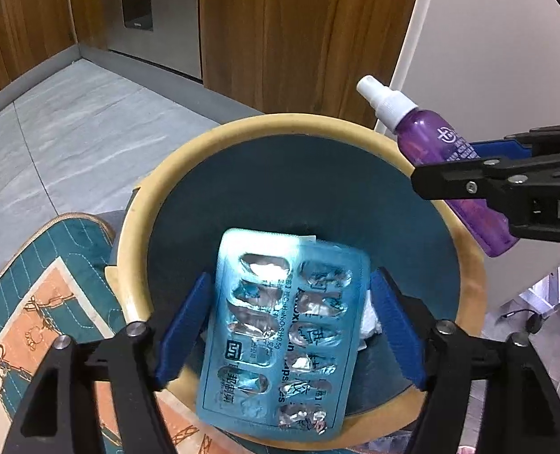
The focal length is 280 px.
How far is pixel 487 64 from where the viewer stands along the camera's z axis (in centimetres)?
15.3

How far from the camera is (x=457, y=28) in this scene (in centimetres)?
14.9

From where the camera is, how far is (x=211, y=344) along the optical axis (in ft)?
0.365

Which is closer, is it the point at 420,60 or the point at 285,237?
the point at 285,237

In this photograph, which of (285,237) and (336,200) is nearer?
(285,237)

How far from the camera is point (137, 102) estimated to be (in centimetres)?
69.8

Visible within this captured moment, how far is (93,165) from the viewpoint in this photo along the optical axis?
0.542 meters

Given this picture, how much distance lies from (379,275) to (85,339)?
18.4 centimetres

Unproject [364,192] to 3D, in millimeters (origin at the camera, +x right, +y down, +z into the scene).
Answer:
(87, -35, 273)

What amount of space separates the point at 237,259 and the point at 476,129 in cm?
24.5

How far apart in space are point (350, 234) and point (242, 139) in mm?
177

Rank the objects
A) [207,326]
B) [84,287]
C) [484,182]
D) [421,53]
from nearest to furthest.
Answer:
[484,182] → [207,326] → [84,287] → [421,53]

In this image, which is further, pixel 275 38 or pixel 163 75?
pixel 163 75

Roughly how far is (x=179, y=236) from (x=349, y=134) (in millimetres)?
176

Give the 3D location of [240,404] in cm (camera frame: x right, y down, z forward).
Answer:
(-1.8, 8.0, 10.4)

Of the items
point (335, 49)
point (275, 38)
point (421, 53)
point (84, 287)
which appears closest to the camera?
point (84, 287)

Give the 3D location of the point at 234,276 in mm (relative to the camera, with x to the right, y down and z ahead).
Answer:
(-20, 21, 117)

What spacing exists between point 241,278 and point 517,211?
0.107m

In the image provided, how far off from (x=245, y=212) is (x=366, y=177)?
133mm

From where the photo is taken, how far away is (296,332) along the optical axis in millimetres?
109

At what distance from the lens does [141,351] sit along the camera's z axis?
0.067 metres

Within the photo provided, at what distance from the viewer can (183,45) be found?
50.9 centimetres

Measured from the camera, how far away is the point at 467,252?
0.174 metres
